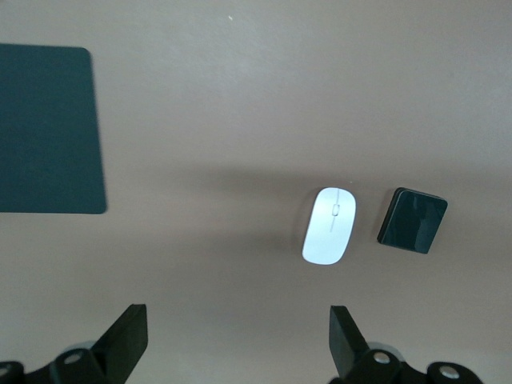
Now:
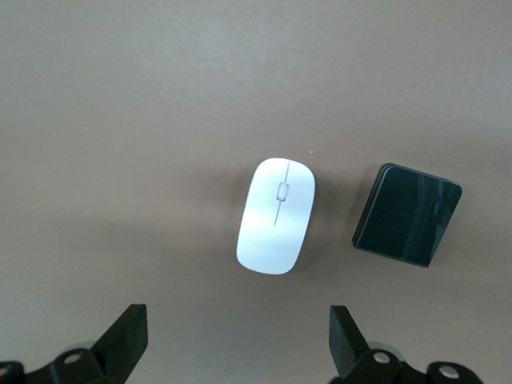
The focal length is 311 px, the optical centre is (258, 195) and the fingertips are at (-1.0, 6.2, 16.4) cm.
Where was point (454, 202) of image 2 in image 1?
[442, 211]
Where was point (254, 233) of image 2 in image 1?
[316, 237]
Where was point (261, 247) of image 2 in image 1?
[320, 247]
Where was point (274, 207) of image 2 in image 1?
[330, 220]
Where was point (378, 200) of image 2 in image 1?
[396, 212]
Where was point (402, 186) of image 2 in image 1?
[411, 204]
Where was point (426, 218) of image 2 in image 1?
[425, 223]
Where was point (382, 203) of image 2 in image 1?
[398, 214]
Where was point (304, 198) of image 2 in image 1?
[349, 213]
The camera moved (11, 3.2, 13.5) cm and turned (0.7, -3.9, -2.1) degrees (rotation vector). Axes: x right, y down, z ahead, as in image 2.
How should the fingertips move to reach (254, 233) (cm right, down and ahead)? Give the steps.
Same point in image 1: (316, 237)
Lens distortion: small
With the camera's turn undone = (316, 237) rotated by (-0.7, 3.9, 2.1) degrees = (337, 244)
Shift in x = 337 - 254 = 83 px
Pixels from centre = 337 - 258 = 79 px
Depth = (focal length · move right - pixels from centre · move ahead) / shift = (311 · 11 - 79 · 13.5) / 83 = (3421 - 1066.5) / 83 = 2354.5 / 83 = 28.4 cm
Right of the camera = (x - centre x) · depth / focal length = (254 - 258) · 28.4 / 311 = -0.4 cm
Down from the camera = (y - centre y) · depth / focal length = (233 - 195) · 28.4 / 311 = 3.5 cm
Offset = (right, down, depth) - fingertips = (-0.4, 3.5, 28.4) - (-1.0, 6.2, 16.4) = (0.6, -2.7, 12.0) cm
Between the fingers? no
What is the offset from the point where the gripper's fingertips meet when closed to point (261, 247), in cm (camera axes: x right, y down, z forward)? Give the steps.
Same point in image 1: (320, 247)
Lens distortion: small
With the camera's turn undone = (320, 247) rotated by (-0.7, 3.9, 2.1) degrees = (340, 254)
Shift in x = 340 - 261 = 79 px
Pixels from centre = 340 - 258 = 82 px
Depth = (focal length · move right - pixels from centre · move ahead) / shift = (311 · 11 - 82 · 13.5) / 79 = (3421 - 1107) / 79 = 2314 / 79 = 29.3 cm
Right of the camera = (x - centre x) · depth / focal length = (261 - 258) · 29.3 / 311 = 0.3 cm
Down from the camera = (y - centre y) · depth / focal length = (247 - 195) · 29.3 / 311 = 4.9 cm
Offset = (right, down, depth) - fingertips = (0.3, 4.9, 29.3) - (-1.0, 6.2, 16.4) = (1.3, -1.3, 12.9) cm
Between the fingers? no
